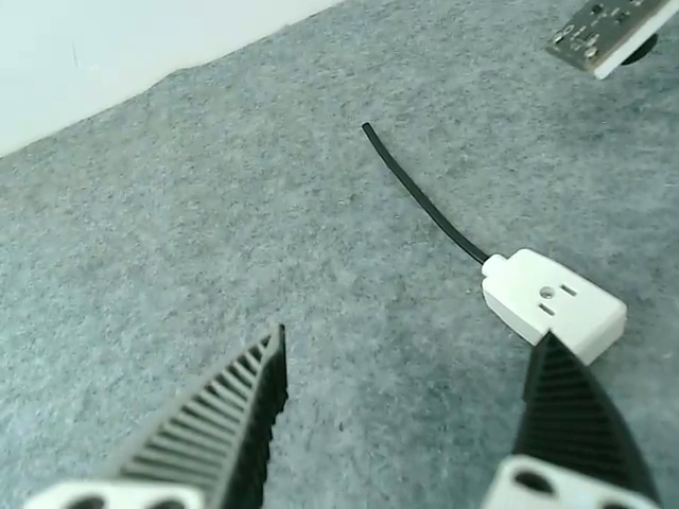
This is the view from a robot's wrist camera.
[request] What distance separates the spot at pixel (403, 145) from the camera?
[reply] 294 millimeters
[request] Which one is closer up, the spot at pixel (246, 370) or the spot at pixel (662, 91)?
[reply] The spot at pixel (246, 370)
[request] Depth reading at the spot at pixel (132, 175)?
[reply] 363 millimeters
